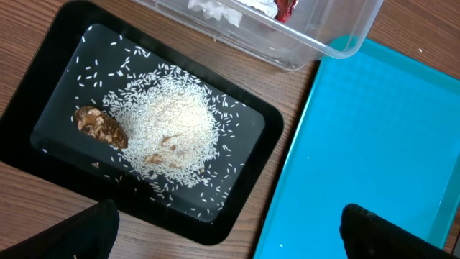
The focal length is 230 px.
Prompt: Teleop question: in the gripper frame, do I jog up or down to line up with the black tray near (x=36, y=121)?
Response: down

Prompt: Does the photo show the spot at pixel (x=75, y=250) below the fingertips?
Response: yes

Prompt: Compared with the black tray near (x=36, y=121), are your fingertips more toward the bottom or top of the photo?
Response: bottom

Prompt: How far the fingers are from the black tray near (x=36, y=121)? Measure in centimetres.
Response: 28.4 centimetres

